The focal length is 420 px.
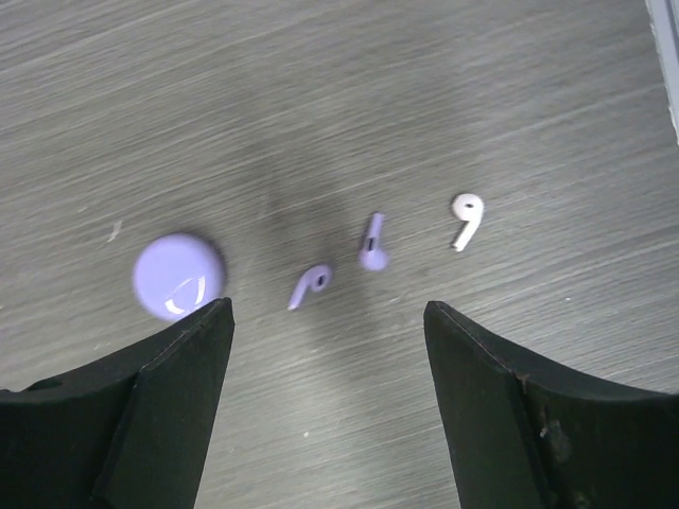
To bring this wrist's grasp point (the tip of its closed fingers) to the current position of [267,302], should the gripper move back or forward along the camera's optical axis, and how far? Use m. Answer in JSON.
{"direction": "forward", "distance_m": 0.099}

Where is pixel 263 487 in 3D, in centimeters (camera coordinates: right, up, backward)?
(-4.4, -14.4, -26.0)

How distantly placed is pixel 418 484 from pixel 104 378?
23.7 cm

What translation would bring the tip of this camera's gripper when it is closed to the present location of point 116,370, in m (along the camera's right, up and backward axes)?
(-0.041, -0.004, 0.067)

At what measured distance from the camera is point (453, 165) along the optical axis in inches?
9.43

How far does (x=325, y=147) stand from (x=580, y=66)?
15.2 centimetres

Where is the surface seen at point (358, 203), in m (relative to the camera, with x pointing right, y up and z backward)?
(0.014, 0.033, -0.242)

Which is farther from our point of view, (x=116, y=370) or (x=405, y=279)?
(x=405, y=279)

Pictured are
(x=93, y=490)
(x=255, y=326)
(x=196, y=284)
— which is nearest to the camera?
(x=93, y=490)

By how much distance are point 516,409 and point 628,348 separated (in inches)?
8.97

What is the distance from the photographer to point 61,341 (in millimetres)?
253

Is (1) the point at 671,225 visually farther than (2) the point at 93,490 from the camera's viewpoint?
Yes

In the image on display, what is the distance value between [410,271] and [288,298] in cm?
7.4

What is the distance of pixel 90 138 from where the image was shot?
0.789ft

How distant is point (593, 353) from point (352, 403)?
149mm

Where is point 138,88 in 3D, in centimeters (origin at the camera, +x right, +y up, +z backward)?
(-11.2, 9.8, -23.7)

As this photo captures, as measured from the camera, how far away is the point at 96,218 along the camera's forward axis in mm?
245

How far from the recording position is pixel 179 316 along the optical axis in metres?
0.23

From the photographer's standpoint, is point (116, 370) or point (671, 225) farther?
point (671, 225)

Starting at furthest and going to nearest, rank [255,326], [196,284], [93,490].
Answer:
[255,326]
[196,284]
[93,490]

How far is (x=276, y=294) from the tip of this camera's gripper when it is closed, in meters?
0.10

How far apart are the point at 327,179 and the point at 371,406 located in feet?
0.46

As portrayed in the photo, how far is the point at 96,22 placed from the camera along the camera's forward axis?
234mm

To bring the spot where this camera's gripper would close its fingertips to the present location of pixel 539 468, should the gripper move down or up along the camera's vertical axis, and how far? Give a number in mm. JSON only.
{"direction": "down", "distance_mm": 16}

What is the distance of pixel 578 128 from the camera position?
0.24 meters

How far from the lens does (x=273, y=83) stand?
0.24m

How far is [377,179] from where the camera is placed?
241mm
